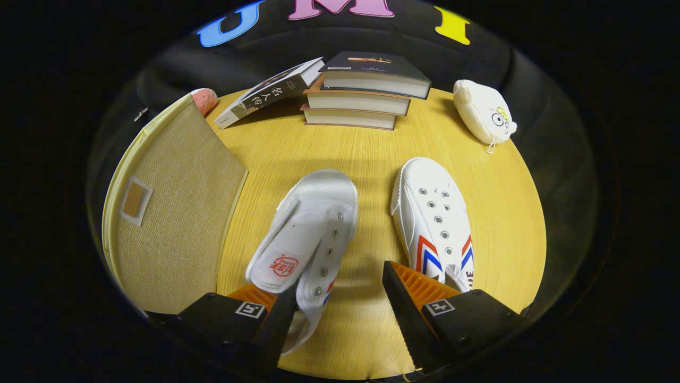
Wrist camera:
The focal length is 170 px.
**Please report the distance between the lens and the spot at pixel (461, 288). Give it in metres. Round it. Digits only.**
0.11

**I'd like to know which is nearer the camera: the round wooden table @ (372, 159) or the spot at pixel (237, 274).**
spot at pixel (237, 274)

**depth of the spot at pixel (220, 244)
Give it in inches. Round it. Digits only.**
7

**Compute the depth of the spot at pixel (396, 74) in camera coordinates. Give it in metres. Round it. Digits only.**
0.18

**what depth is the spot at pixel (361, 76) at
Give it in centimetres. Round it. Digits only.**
20

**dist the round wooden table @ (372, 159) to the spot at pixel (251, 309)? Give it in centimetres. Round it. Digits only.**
25

